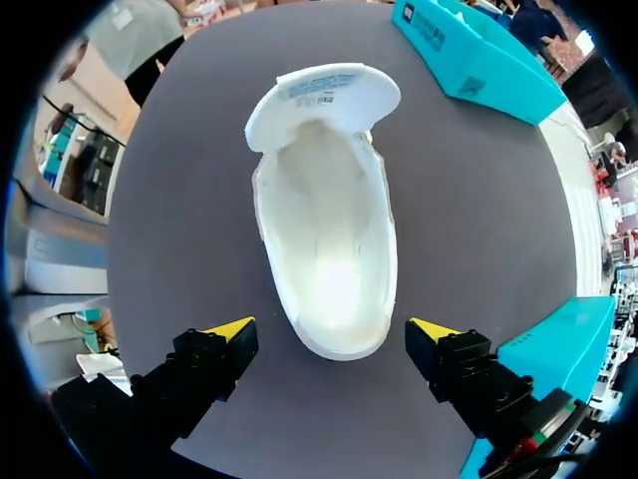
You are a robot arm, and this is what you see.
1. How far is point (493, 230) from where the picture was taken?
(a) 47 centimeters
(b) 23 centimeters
b
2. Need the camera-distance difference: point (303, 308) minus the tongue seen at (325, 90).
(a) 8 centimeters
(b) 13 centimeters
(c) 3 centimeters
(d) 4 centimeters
d
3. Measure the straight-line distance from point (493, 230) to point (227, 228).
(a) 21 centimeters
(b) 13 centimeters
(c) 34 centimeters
c
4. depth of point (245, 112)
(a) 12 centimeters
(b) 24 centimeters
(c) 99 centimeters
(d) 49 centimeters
b
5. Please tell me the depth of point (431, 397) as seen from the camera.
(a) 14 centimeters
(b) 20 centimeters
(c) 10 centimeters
b
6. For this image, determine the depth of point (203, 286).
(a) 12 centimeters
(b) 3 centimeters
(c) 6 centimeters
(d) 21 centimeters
d
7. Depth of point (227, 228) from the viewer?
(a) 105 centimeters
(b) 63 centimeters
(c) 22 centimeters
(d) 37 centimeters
c
